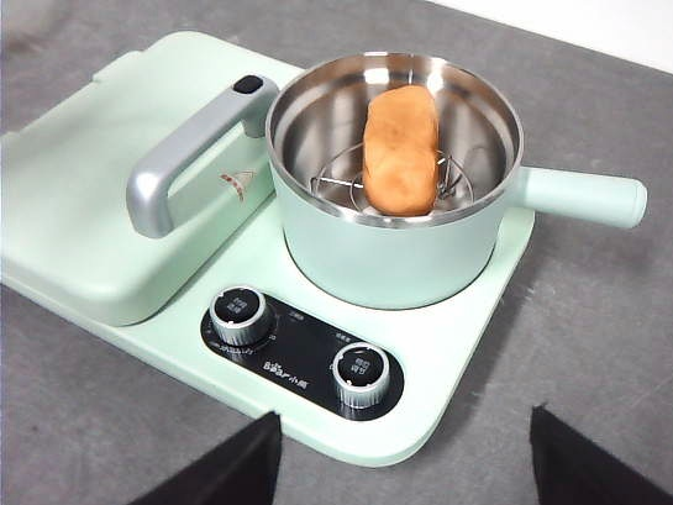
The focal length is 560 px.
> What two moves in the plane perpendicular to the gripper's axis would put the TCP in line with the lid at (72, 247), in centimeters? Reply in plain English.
Aligning the claw with the lid at (72, 247) in the gripper's frame takes 20.3 cm left and 2.5 cm down.
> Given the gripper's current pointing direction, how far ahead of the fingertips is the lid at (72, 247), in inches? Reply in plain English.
The approach-axis offset between the TCP and the lid at (72, 247) is 8.8 in.
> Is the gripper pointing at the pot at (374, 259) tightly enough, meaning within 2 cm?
no
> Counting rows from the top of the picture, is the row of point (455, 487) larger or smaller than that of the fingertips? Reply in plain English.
The row number is larger for point (455, 487).
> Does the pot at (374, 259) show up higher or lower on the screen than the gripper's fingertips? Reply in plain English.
The pot at (374, 259) is higher in the photo.
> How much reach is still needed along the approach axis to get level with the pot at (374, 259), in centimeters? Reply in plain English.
The axial distance from the jaws to the pot at (374, 259) is 20.5 cm.
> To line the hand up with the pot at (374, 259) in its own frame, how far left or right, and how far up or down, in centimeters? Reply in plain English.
The in-plane displacement from the gripper axis to the pot at (374, 259) amounts to 1.8 cm left and 2.6 cm down.
